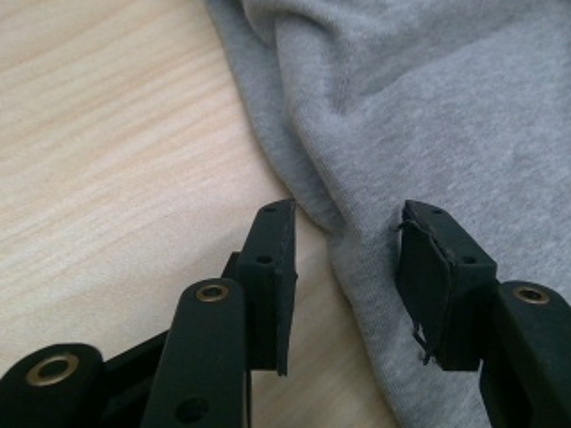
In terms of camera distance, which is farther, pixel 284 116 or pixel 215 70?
pixel 215 70

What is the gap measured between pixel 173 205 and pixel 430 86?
101 mm

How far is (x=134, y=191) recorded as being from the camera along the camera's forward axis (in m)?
0.13

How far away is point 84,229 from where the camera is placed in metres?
0.12

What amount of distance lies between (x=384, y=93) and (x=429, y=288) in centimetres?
8.2

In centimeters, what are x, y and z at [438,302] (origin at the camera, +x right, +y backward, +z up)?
(3.1, -7.7, -1.8)

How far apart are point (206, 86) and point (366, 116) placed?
6.1 centimetres

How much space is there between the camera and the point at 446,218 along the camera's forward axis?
0.09 m

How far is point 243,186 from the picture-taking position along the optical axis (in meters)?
0.13

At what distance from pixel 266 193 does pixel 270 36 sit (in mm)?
69

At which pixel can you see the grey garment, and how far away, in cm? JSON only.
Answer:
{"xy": [520, 134], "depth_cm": 13.3}

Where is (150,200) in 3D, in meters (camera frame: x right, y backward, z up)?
(-0.042, -0.126, 0.004)

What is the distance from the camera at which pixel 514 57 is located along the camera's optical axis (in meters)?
0.15

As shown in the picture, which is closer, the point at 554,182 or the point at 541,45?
the point at 554,182

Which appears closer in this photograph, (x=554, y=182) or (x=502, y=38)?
(x=554, y=182)

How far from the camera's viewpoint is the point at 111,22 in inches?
6.15

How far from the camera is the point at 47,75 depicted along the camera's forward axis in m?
0.14

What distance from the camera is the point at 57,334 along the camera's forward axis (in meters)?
0.11
